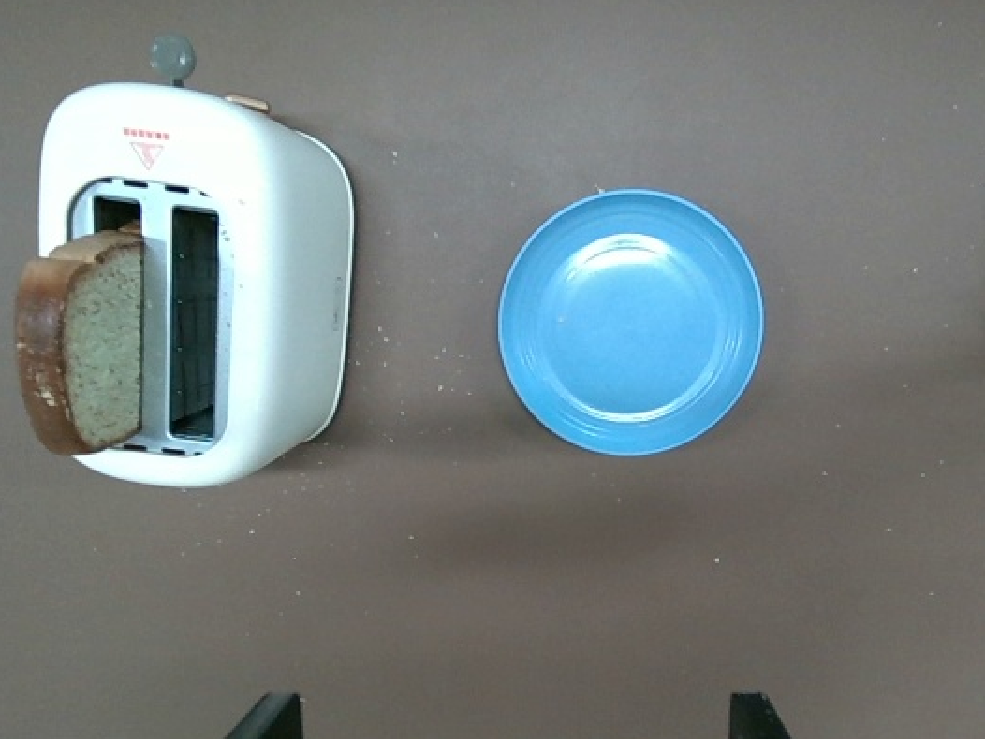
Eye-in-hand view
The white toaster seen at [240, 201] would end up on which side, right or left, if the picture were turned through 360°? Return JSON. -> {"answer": "left"}
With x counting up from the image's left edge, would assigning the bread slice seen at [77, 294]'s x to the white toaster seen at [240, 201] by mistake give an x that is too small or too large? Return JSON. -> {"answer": "too small"}
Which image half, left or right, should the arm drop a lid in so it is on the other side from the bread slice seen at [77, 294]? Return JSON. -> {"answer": "right"}
